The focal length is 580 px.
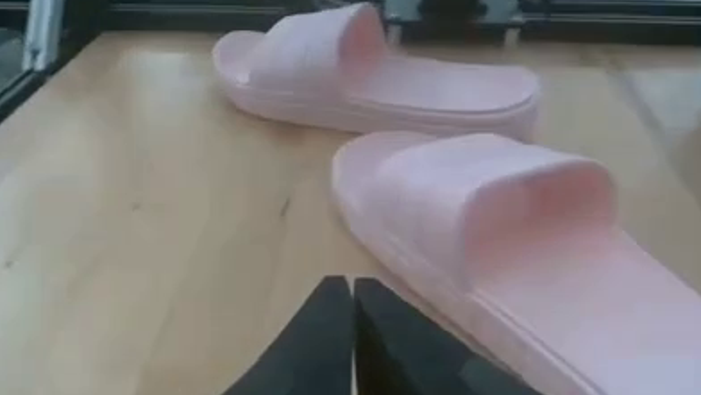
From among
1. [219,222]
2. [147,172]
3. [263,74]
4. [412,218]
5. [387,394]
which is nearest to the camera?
[387,394]

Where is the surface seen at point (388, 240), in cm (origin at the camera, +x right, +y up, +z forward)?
(1.8, -2.1, 28.2)

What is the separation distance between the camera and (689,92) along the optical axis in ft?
1.60

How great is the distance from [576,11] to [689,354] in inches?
16.95

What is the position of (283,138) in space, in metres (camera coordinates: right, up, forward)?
(-0.047, 0.041, 0.401)

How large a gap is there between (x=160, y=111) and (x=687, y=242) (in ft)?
1.15

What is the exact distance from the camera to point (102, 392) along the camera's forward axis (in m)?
0.22

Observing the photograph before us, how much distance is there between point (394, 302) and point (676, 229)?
11.56 inches

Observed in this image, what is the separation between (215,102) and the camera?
0.45m

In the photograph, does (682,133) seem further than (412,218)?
Yes

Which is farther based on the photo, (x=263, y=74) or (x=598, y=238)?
(x=263, y=74)

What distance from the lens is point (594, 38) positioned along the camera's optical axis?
564mm

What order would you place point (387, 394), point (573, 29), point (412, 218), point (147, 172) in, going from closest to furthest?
1. point (387, 394)
2. point (412, 218)
3. point (147, 172)
4. point (573, 29)

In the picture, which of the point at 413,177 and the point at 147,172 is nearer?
the point at 413,177

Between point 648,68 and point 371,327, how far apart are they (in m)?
0.52

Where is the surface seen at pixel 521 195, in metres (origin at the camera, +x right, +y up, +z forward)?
(0.072, 0.001, 0.259)

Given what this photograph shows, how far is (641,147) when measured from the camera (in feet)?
1.34

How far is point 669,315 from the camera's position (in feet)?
0.79

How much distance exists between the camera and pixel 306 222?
1.063 feet

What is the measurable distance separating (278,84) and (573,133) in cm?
20.7

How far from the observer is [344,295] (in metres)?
0.10

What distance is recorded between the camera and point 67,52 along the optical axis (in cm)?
51.1

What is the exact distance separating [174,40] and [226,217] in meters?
0.30
